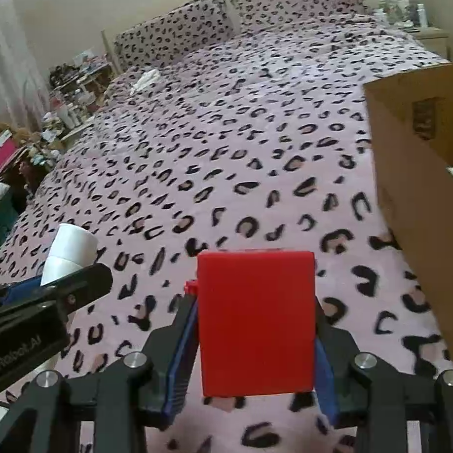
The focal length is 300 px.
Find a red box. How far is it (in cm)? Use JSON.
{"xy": [256, 298], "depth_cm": 9.3}
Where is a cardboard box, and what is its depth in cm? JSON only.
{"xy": [426, 115], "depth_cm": 26.7}
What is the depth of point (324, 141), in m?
0.47
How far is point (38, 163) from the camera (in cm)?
139.3
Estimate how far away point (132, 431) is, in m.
0.05
